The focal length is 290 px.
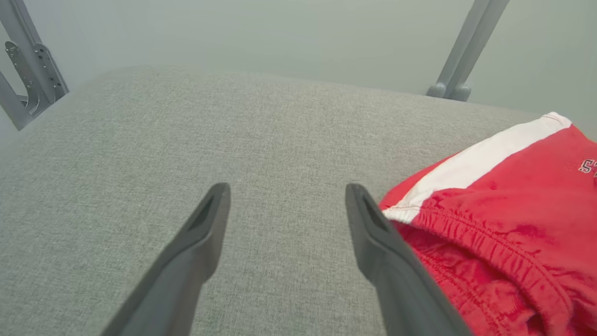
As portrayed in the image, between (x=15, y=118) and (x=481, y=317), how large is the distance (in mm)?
837

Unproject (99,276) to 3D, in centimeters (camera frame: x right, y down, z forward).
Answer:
(-12.1, 6.7, 16.6)

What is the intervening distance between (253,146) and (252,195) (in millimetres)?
57

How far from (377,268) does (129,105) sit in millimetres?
302

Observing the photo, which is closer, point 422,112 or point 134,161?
point 134,161

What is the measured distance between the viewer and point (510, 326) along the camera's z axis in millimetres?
149

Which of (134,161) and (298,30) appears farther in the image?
(298,30)

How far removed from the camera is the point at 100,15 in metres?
0.565

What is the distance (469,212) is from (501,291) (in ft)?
0.145

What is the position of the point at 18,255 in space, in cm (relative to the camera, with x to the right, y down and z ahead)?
(-18.1, 5.7, 17.0)

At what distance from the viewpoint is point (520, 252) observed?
0.157 m

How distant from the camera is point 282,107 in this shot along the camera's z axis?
0.309 meters

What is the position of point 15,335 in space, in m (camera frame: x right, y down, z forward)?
(-0.155, 0.092, 0.139)

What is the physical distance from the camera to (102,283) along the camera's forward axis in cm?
16.4

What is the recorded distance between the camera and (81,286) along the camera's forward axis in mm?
161

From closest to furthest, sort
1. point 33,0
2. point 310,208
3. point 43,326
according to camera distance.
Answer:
point 43,326
point 310,208
point 33,0

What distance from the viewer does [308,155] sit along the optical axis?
0.260 metres

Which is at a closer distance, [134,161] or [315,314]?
[315,314]

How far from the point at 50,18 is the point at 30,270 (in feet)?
2.128

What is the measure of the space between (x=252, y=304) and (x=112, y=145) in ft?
0.617

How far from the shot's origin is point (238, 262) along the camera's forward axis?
0.183 metres

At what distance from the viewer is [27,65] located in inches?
23.32

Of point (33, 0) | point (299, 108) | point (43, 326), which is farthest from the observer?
point (33, 0)
